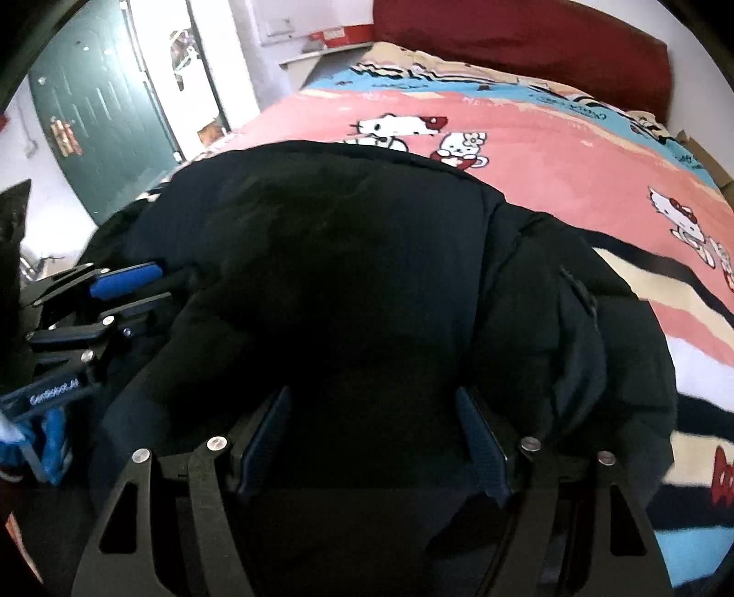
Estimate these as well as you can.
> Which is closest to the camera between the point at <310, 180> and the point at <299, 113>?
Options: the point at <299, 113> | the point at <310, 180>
the point at <310, 180>
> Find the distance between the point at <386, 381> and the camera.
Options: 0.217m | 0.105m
0.105m
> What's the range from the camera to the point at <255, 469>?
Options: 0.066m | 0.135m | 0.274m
0.066m
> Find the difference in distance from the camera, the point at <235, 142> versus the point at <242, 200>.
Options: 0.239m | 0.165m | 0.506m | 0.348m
0.348m
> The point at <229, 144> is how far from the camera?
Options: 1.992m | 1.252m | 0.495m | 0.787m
0.495m
